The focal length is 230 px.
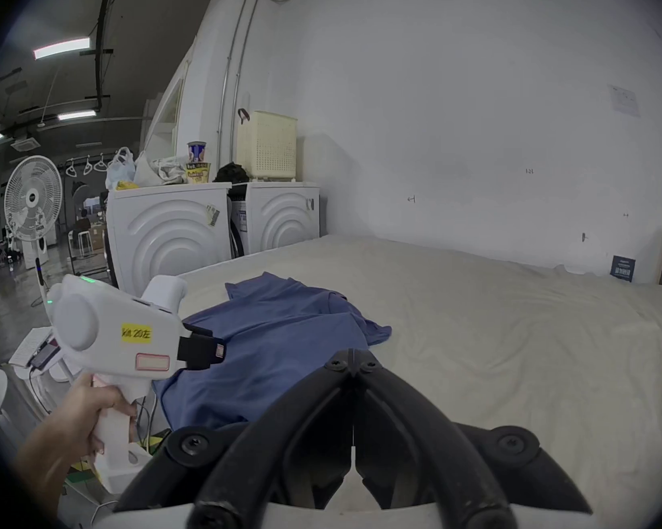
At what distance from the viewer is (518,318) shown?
1.333ft

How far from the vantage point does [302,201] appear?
1355 millimetres

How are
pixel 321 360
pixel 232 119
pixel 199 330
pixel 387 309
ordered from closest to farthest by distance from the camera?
pixel 199 330
pixel 321 360
pixel 387 309
pixel 232 119

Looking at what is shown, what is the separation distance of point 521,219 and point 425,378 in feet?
3.359

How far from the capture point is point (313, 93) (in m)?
1.446

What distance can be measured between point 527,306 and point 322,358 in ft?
1.771

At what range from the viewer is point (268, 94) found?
177.1 cm

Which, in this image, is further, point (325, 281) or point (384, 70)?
point (384, 70)

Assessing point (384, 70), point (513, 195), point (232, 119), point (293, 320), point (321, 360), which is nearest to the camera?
point (321, 360)

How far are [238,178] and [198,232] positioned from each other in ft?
1.645

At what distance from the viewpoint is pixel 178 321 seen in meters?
0.190

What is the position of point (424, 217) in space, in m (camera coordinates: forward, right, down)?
(1.183, 0.517, -0.258)

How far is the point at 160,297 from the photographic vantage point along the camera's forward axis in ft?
0.639

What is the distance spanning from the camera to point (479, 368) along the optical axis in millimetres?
299

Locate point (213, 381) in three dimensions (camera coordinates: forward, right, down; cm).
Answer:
(29.2, -18.1, 17.8)

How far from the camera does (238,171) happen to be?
1249 millimetres

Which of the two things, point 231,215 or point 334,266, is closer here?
point 334,266

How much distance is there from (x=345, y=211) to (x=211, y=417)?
143.0cm

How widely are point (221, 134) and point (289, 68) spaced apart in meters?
0.858

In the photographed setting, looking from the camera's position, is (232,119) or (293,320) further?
(232,119)

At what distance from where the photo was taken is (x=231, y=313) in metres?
0.496

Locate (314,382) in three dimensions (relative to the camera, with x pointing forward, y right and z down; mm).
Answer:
(81, -7, 45)

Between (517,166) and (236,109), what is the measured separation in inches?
84.75
